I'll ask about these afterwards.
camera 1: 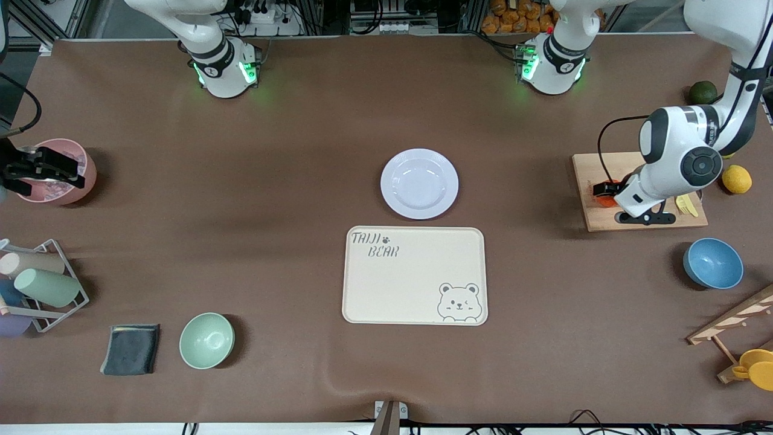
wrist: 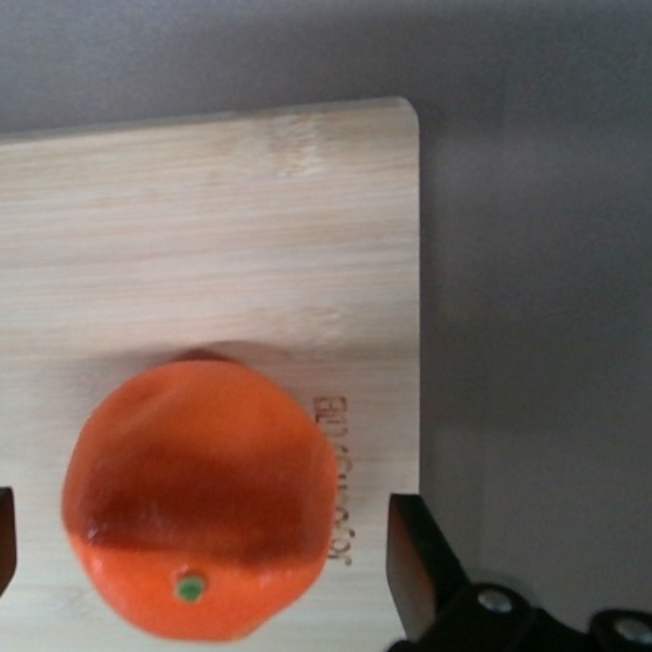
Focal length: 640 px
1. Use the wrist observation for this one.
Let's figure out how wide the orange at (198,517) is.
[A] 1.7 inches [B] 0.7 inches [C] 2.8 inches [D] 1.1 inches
C
